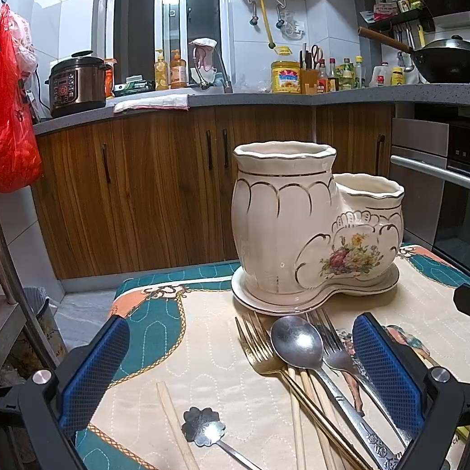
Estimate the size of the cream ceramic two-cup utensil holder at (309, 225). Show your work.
Real size ≈ 14.7 cm
Edge pixels: (314, 307), (318, 144)
Apparent size = √((318 − 314)² + (307 − 144)²) = 163 px
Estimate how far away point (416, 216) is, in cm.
59.2
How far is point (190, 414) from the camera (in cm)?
16.2
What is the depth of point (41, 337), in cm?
39.2
